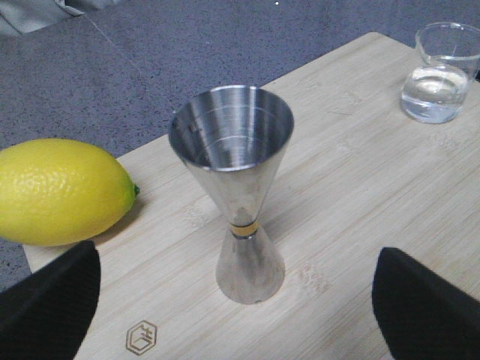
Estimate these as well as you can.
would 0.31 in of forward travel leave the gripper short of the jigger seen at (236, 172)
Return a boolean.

true

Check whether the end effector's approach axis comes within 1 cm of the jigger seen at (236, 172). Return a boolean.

false

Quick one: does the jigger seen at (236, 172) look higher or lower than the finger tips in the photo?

higher

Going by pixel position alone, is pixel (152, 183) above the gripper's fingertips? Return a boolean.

true

